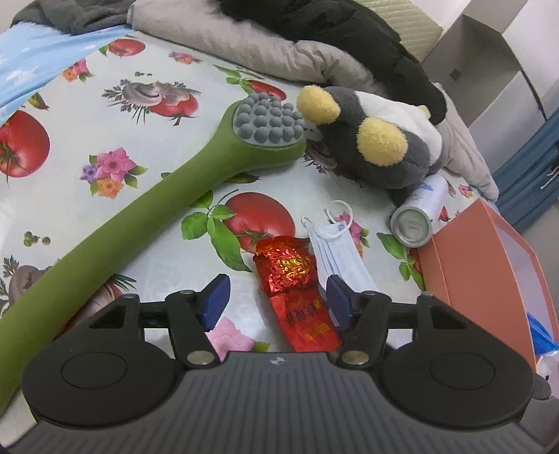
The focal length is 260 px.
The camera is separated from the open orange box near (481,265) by 0.225 m.
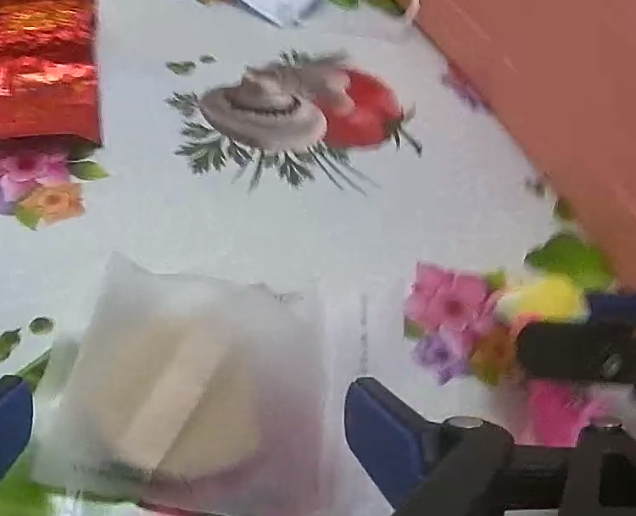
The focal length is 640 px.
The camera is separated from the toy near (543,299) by 0.206 m.
